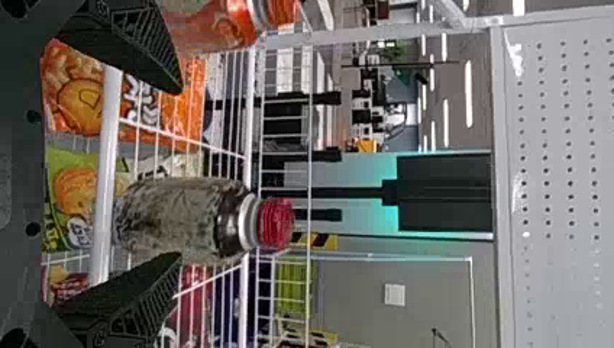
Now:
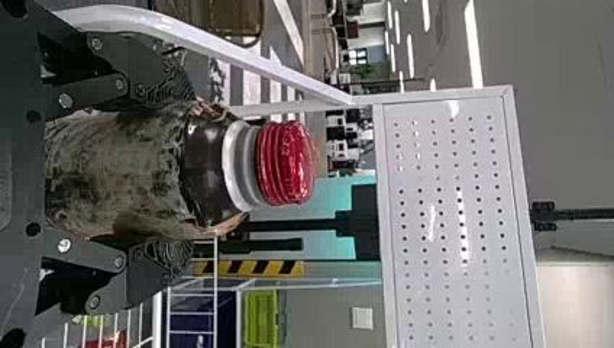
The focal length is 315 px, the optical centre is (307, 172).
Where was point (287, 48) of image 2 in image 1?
[319, 24]
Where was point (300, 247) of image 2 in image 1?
[339, 218]
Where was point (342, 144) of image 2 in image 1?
[367, 128]
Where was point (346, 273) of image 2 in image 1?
[382, 249]
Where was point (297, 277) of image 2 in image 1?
[331, 250]
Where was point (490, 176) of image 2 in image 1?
out of view
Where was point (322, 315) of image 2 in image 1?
[353, 289]
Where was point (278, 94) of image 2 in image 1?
[308, 73]
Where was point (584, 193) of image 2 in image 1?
out of view
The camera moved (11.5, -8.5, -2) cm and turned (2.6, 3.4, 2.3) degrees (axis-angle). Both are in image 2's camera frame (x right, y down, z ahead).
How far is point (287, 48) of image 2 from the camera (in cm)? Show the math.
In image 1: (319, 24)
Lens distortion: small
Without the rotation = (319, 24) rotated by (-2.6, -3.4, -2.3) degrees = (295, 41)
Shift in x = 295 − 287 = 8 px, too small to triangulate
Depth ≈ 542.1 cm
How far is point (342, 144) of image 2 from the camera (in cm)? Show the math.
In image 1: (367, 128)
Lens distortion: small
Without the rotation = (367, 128) rotated by (-2.6, -3.4, -2.3) degrees = (346, 141)
Shift in x = 346 − 342 = 4 px, too small to triangulate
Depth ≈ 845.0 cm
